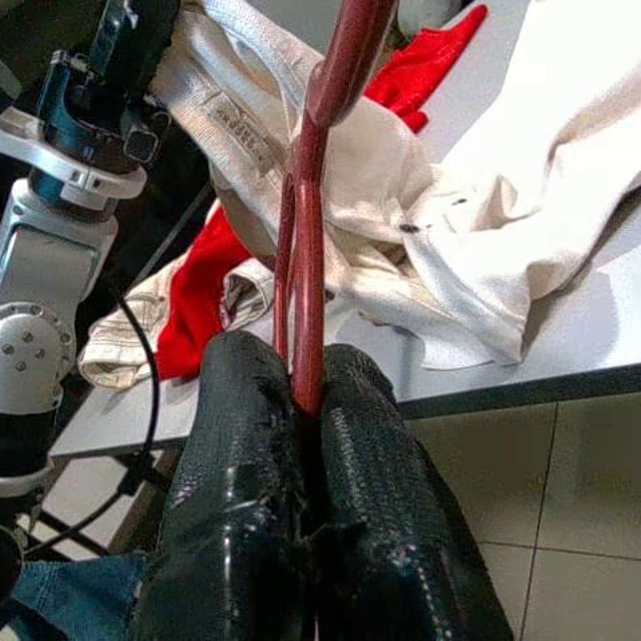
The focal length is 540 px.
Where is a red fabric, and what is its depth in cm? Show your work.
Pixel: (217, 253)
Opposite edges: (170, 284), (218, 303)
Size in pixels = √((218 - 170)² + (303 - 284)²) = 52 px
Actual size ≈ 5.7 cm
Depth = focal length × actual size / size in pixels = 540 × 5.7 / 52 = 59.2 cm
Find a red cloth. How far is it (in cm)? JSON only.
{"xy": [401, 87], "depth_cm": 69.3}
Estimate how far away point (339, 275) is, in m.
0.301
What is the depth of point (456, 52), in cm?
64.2
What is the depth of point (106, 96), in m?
0.261
